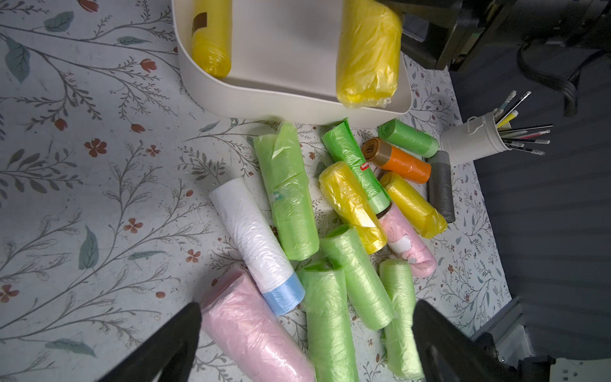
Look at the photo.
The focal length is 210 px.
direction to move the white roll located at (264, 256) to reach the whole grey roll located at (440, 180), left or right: right
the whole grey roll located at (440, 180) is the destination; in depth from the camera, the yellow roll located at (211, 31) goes farther
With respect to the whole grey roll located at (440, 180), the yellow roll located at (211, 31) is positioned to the left in the frame.
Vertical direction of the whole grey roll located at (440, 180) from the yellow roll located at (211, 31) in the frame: down
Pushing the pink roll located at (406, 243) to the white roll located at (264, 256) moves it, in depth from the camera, closer
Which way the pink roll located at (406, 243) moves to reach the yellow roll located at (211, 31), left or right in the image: left.
